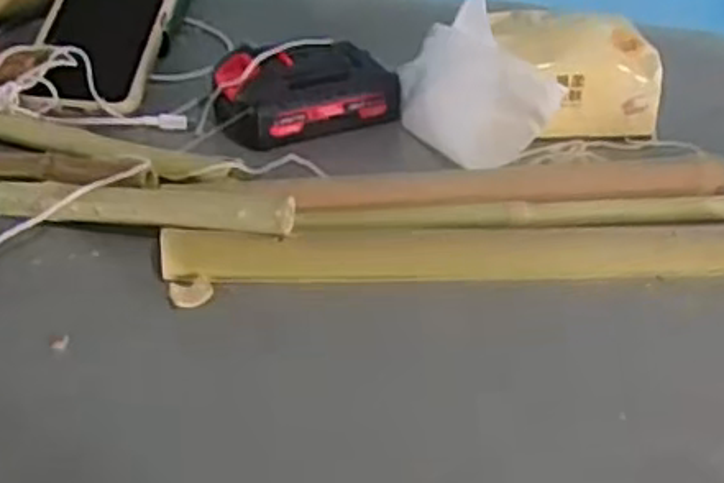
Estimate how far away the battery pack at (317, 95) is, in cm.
62.7
